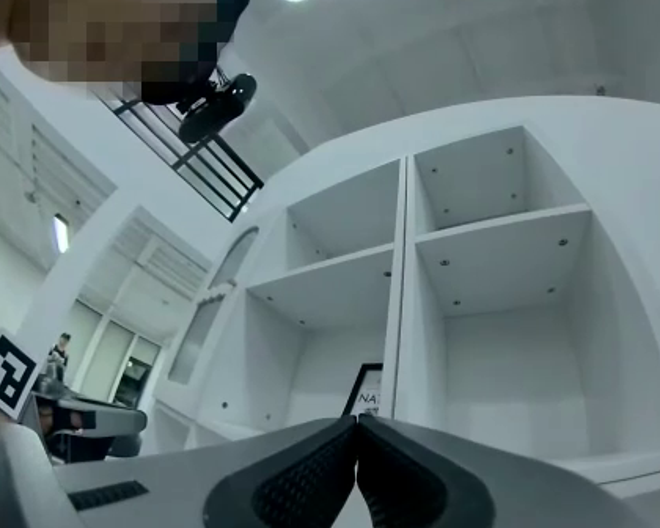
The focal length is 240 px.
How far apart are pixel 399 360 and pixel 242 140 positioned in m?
3.858

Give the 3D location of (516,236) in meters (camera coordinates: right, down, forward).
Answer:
(0.257, -0.046, 0.274)

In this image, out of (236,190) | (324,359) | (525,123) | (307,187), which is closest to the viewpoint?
(525,123)

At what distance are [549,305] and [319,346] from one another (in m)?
0.565

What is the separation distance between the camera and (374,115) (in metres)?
3.624

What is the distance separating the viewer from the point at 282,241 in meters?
0.712

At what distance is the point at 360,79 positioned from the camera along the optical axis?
126.69 inches

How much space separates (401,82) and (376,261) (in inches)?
158.04

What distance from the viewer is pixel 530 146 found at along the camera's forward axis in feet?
1.226

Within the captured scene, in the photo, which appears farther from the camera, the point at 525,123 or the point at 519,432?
the point at 525,123

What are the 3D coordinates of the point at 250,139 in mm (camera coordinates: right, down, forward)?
(-1189, -1857, 3353)

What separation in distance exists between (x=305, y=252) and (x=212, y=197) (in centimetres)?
213.9

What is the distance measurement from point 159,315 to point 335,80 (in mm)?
4724

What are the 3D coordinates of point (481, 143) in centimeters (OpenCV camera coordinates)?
(32.6, -28.0, 44.5)

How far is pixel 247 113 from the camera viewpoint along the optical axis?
3.104 m

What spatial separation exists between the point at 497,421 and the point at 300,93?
14.061ft

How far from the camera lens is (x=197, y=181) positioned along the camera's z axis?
2390 millimetres

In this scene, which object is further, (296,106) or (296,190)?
(296,106)

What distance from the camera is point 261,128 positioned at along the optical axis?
327.3 cm

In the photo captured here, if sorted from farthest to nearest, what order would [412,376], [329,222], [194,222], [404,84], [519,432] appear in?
[404,84], [194,222], [329,222], [519,432], [412,376]

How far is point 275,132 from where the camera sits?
3322 millimetres

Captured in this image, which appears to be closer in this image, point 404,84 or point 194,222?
point 194,222

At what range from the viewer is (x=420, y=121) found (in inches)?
52.92
